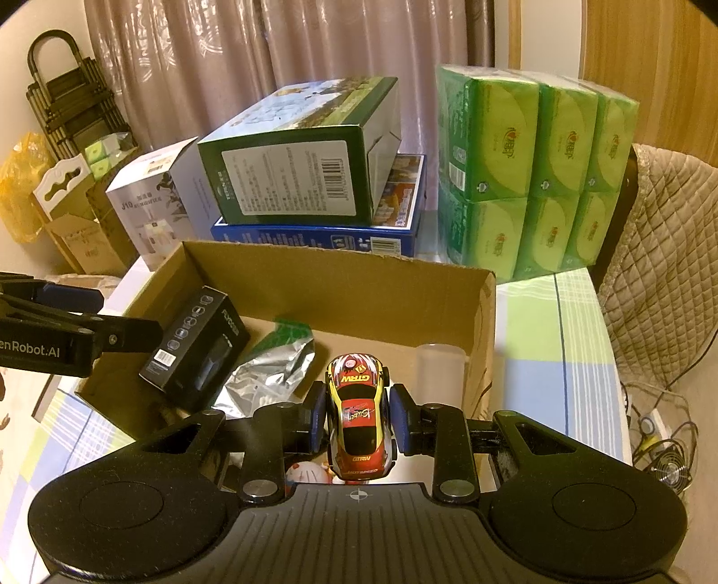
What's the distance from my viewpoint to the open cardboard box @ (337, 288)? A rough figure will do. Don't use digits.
thirty-two centimetres

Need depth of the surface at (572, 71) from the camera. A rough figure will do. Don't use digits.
thirty-two centimetres

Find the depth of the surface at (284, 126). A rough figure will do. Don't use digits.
thirty centimetres

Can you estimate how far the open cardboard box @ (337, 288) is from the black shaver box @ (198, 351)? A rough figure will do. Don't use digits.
sixteen centimetres

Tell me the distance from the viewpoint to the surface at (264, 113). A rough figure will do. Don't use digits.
thirty-five centimetres

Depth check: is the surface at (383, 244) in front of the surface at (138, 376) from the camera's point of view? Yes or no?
no

